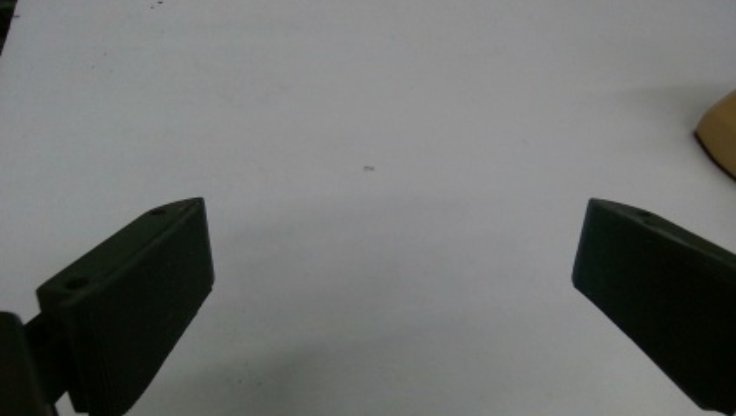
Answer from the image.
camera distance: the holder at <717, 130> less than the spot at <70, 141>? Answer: No
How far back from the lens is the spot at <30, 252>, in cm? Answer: About 12.8 cm from the camera.
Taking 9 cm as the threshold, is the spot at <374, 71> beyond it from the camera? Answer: Yes
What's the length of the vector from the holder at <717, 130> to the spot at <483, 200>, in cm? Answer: Around 16.2 cm.
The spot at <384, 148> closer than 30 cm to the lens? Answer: Yes
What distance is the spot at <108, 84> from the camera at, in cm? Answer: About 17.4 cm.
